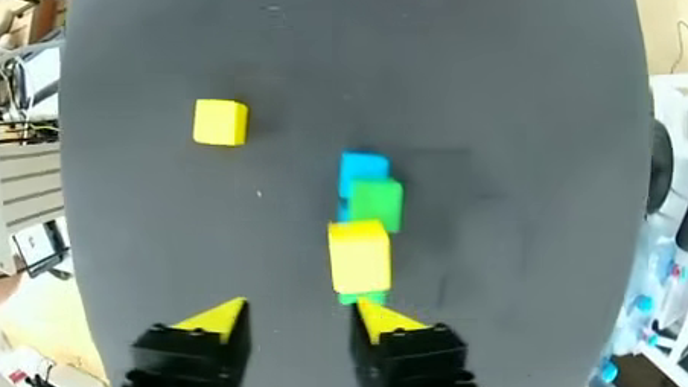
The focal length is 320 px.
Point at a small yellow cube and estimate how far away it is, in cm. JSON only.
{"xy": [356, 243], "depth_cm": 16.4}
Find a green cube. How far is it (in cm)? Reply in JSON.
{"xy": [373, 197], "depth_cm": 19.1}
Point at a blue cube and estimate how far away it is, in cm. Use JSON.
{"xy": [359, 165], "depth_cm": 21.7}
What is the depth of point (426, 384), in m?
0.06
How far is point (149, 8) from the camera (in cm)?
23.8
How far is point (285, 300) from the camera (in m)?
0.27
